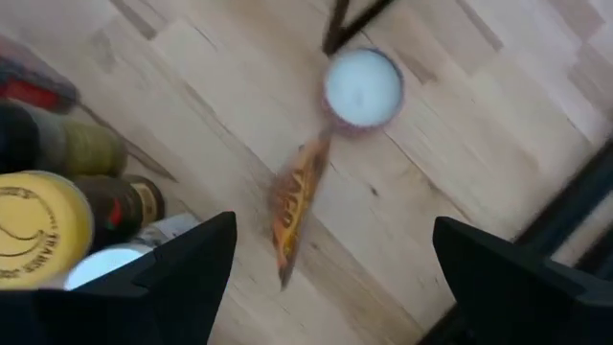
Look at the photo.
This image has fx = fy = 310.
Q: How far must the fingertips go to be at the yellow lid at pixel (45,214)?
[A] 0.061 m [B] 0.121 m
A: [B] 0.121 m
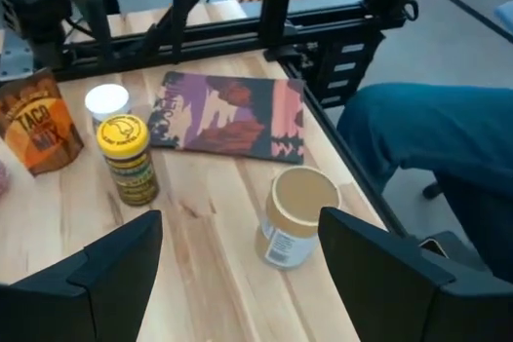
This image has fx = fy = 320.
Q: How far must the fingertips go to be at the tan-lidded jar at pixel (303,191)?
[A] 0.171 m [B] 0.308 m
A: [A] 0.171 m
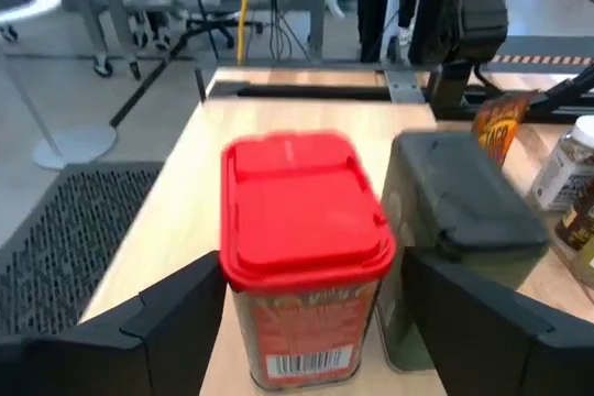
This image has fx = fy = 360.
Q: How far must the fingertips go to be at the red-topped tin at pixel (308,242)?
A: 0.016 m
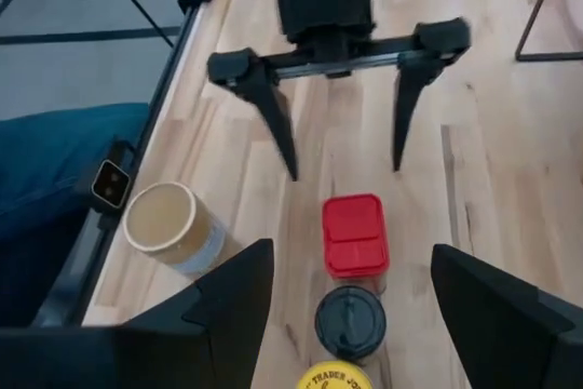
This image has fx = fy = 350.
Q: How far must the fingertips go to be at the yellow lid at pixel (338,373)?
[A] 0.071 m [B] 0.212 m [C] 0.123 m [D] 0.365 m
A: [C] 0.123 m
